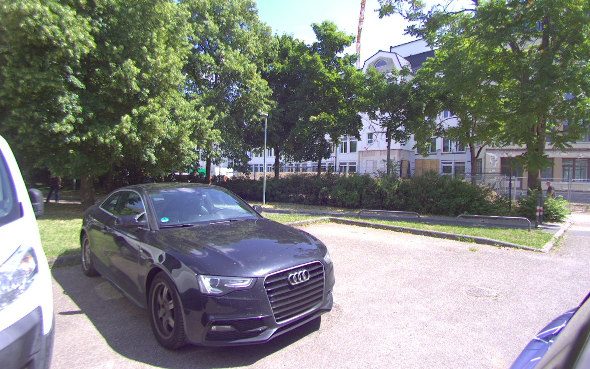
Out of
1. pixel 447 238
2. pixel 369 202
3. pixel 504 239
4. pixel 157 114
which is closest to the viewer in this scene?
pixel 504 239

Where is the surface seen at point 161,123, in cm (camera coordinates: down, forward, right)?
(-223, 1193, -505)

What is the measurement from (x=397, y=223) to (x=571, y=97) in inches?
287

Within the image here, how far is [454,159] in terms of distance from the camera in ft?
146

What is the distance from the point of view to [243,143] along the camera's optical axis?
69.6 feet

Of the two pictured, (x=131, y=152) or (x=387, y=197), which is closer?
(x=131, y=152)

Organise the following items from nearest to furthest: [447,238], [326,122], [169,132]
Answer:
[447,238], [169,132], [326,122]

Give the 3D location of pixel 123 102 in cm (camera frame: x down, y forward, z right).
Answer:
(-251, 1002, -550)

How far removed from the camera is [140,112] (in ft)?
33.5

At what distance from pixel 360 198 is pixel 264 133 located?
680 cm

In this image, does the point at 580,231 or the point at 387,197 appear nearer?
the point at 580,231

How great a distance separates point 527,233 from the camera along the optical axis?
340 inches

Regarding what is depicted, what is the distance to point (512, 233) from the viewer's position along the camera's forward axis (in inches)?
336

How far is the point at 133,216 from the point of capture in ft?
11.3

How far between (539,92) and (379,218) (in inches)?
300

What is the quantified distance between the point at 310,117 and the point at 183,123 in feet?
23.5

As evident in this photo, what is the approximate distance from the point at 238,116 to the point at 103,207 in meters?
16.1

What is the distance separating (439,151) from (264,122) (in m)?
35.0

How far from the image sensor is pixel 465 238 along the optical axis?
7796 mm

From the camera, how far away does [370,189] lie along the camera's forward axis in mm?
15540

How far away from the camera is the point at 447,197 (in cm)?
1407

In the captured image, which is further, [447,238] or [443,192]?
[443,192]

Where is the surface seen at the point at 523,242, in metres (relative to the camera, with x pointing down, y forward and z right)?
(1.25, 7.28, 5.11)
